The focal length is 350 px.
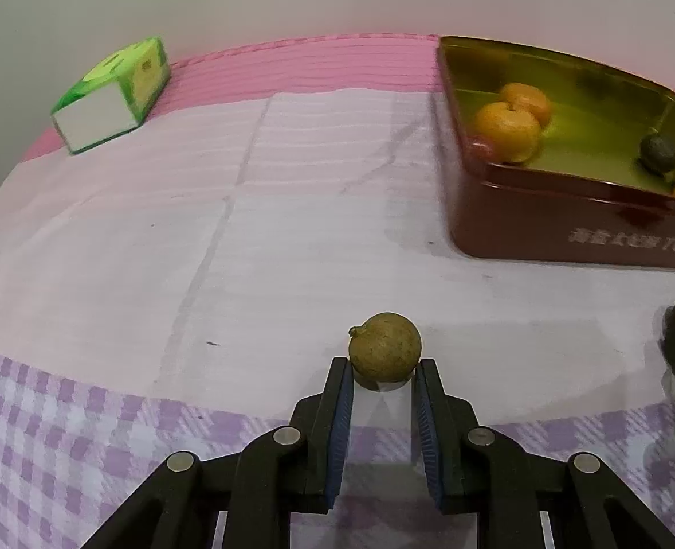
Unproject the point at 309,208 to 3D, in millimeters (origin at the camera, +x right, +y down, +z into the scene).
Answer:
(-15, -35, 184)

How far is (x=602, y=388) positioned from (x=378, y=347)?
0.319 feet

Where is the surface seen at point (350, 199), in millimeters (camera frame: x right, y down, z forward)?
(7, -40, 185)

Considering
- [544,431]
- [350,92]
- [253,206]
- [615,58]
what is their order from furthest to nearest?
[615,58]
[350,92]
[253,206]
[544,431]

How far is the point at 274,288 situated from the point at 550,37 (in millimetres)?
430

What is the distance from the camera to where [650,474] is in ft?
0.27

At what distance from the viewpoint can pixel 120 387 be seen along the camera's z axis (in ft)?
0.44

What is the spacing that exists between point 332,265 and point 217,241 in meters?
0.07

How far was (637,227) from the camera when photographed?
0.12 meters

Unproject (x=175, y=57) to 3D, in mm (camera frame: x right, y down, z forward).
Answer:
(-232, -293, 380)

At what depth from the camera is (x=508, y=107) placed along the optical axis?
0.566ft

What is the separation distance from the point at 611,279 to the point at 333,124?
7.91 inches

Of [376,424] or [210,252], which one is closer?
[376,424]

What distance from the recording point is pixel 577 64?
0.655 ft

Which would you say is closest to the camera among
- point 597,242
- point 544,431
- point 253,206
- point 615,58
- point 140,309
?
point 544,431

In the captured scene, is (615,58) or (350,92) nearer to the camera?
(350,92)

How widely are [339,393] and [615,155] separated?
0.26m

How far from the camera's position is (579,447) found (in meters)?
0.10

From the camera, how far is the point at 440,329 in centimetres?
13.7

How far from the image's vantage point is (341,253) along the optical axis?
16.5 centimetres

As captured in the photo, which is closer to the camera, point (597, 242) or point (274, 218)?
point (597, 242)

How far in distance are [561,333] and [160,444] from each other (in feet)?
0.57

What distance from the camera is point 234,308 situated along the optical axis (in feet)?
0.50
